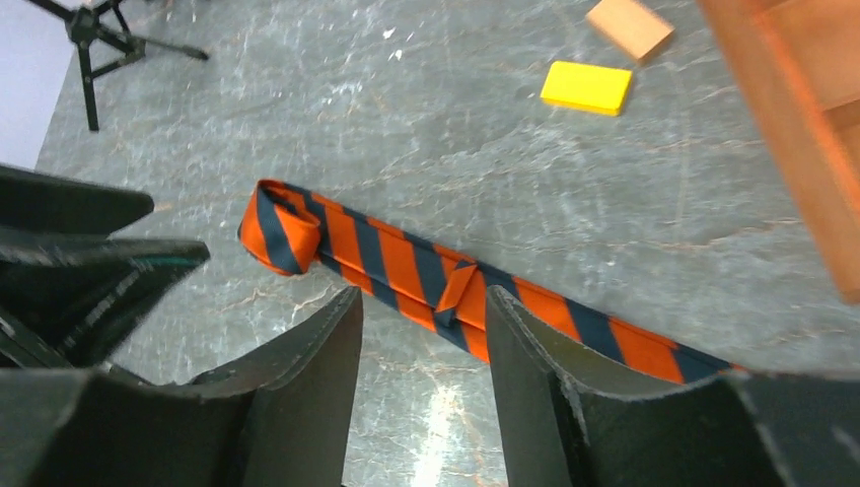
Prompt: Which way should the camera pan to bring the wooden block at 622,19 to the centre of the view, left or right?
Response: Right.

Prompt: If you push the wooden block at 622,19 toward the centre of the photo, on which side of it are you, right or left?
Response: Right.

